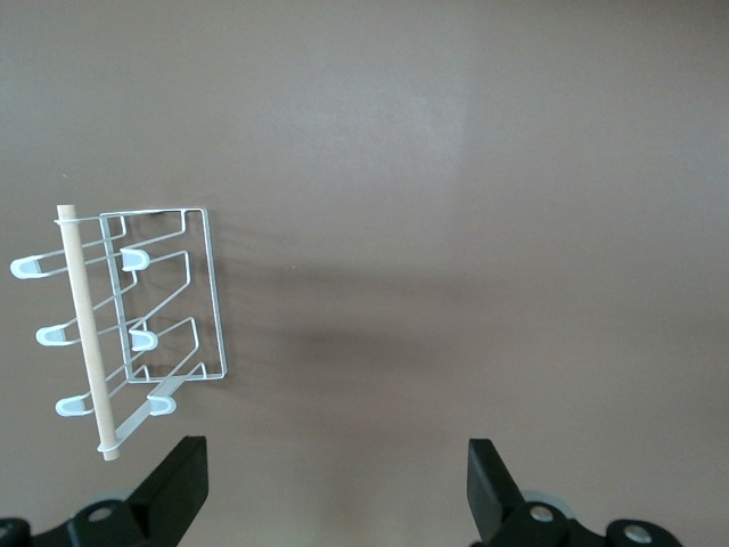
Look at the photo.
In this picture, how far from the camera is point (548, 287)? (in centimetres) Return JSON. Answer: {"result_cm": 57.6}
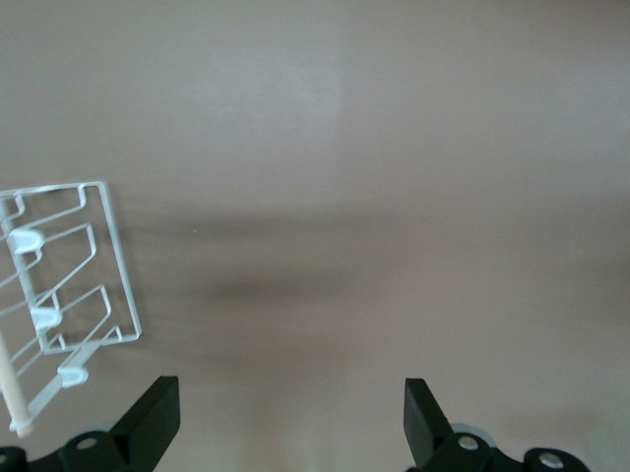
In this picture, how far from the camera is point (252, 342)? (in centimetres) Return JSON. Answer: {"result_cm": 58.5}
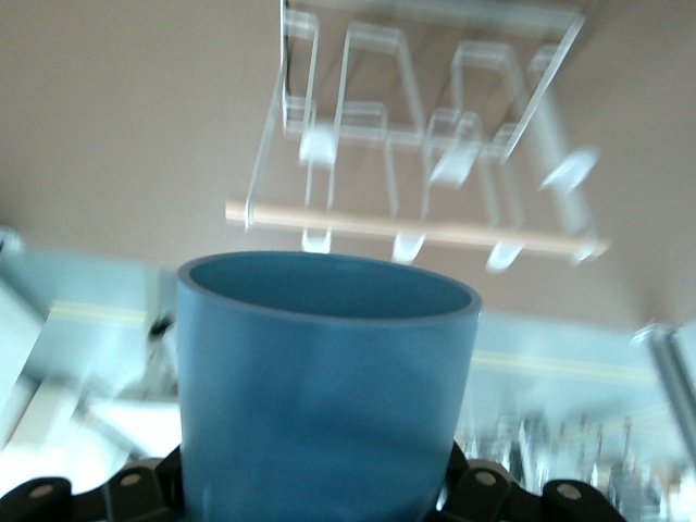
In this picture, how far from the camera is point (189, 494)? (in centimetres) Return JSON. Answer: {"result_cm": 9.9}
